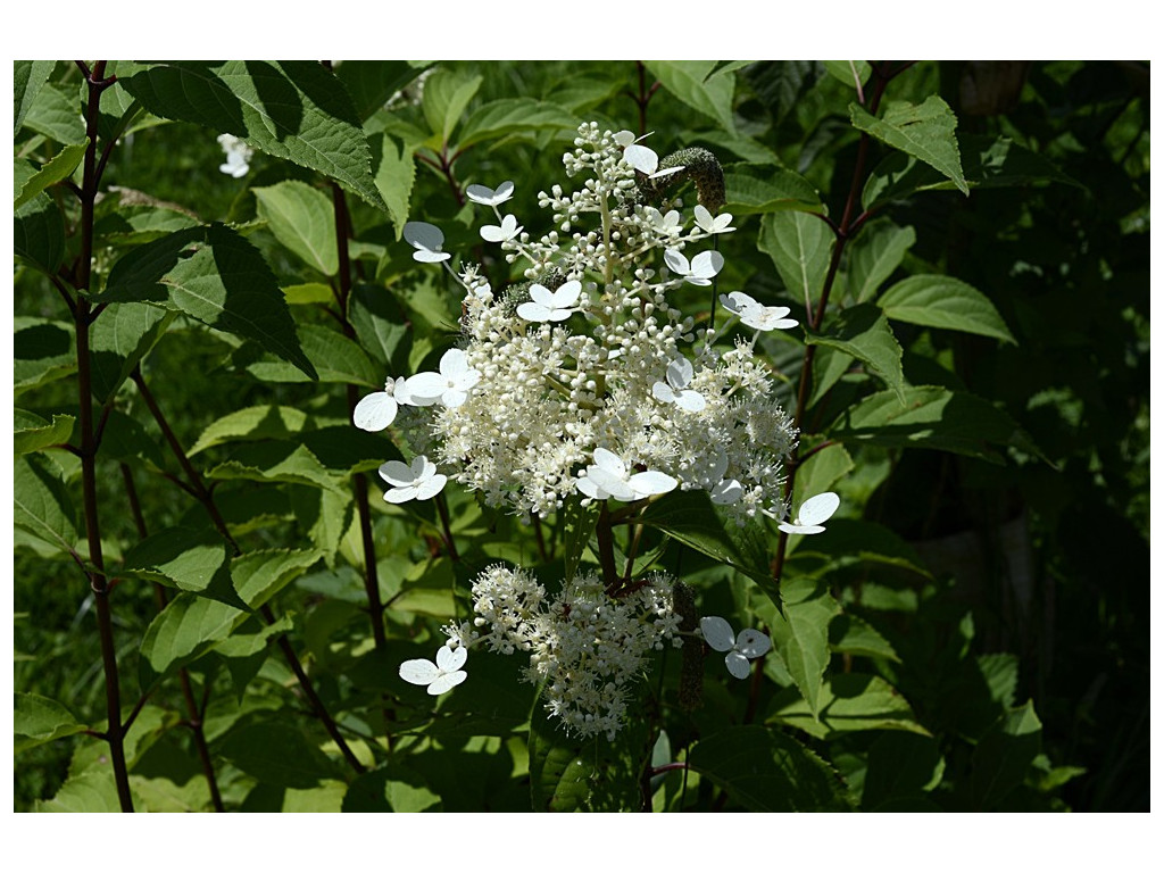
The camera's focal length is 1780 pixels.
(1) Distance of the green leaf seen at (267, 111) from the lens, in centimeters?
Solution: The camera sees the green leaf seen at (267, 111) at a depth of 56.9cm.
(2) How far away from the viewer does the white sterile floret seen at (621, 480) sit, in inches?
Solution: Measured from the camera, the white sterile floret seen at (621, 480) is 20.2in away.
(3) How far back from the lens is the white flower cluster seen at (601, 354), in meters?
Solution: The camera sees the white flower cluster seen at (601, 354) at a depth of 0.537m.
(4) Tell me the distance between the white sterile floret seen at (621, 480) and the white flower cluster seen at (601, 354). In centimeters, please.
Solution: The white flower cluster seen at (601, 354) lies at a distance from the white sterile floret seen at (621, 480) of about 4.5cm.
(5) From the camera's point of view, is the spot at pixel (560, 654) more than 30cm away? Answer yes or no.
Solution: Yes.
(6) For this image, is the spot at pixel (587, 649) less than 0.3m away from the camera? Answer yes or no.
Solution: No.
